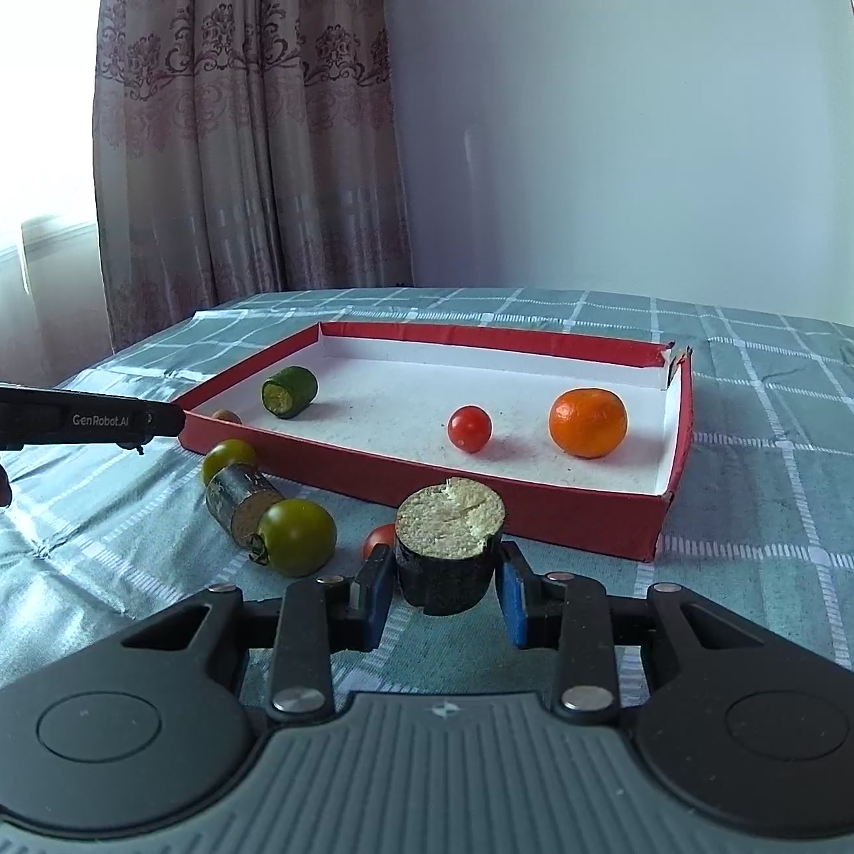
Operator: Would cropping away the left half of this picture keep the orange seen at column 586, row 419 in view?
Robot: Yes.
Operator: To centre the orange seen at column 586, row 419 in a zoomed-in view, which direction should the view window pan, left or right?
Robot: Right.
Operator: To crop away whatever lies beyond the red tomato seen at column 469, row 428, on the side opposite the green tomato seen at column 297, row 529, which edge of the image would you trim, right or left?
Robot: Right.
Operator: If this photo were printed on thin paper and viewed from the back against a light, which side would the green tomato seen at column 297, row 529 be on, right or left?
Robot: Right.
